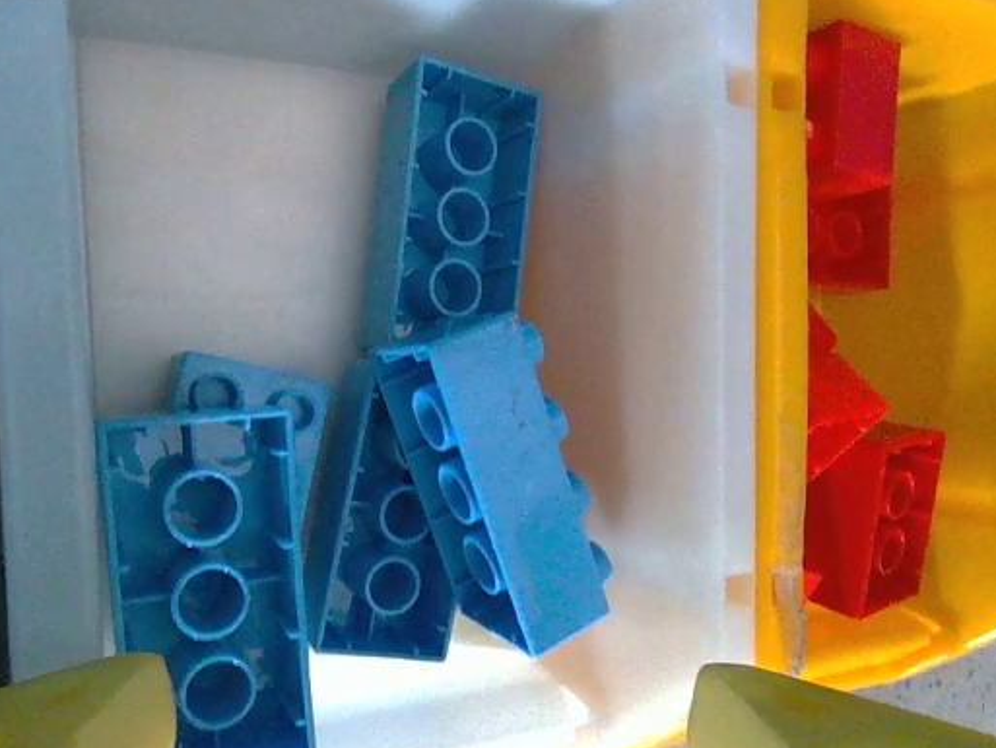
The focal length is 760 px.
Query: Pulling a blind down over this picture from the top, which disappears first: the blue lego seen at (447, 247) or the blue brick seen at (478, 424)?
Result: the blue lego
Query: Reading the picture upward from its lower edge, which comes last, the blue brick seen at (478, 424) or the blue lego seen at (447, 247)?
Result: the blue lego
